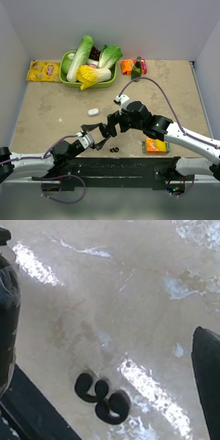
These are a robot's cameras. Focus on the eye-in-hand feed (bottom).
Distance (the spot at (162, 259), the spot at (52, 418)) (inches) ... 6.3
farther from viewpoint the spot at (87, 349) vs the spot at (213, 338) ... spot at (87, 349)
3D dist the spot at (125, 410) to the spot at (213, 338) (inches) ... 7.8
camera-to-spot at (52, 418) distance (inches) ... 13.5
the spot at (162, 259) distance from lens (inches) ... 12.3
